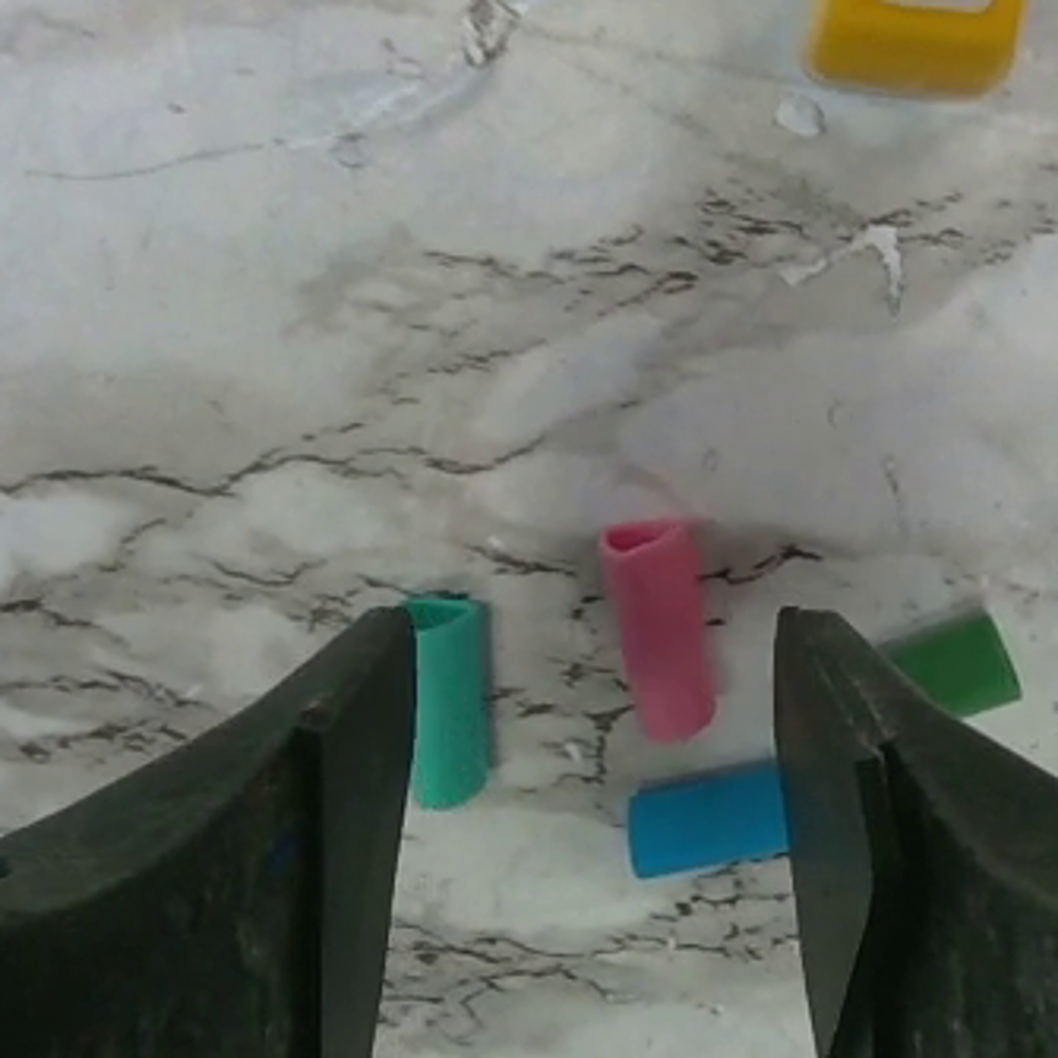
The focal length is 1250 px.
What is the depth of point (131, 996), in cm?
6.4
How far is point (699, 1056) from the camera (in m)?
0.206
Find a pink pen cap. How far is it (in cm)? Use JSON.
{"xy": [642, 554], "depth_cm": 17.4}
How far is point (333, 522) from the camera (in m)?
0.184
